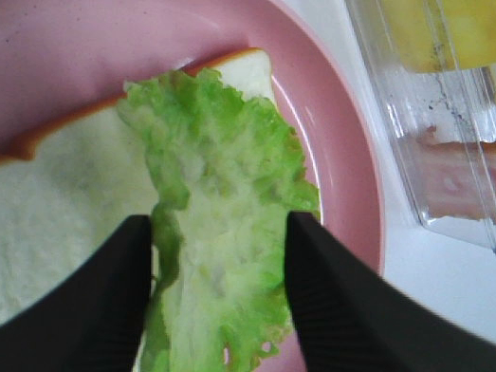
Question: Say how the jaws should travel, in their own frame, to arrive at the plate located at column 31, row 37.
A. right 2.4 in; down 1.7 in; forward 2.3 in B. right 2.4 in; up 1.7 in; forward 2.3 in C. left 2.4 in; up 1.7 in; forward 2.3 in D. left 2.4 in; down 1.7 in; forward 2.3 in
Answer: C. left 2.4 in; up 1.7 in; forward 2.3 in

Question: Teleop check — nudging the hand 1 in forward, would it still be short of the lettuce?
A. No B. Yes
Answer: B. Yes

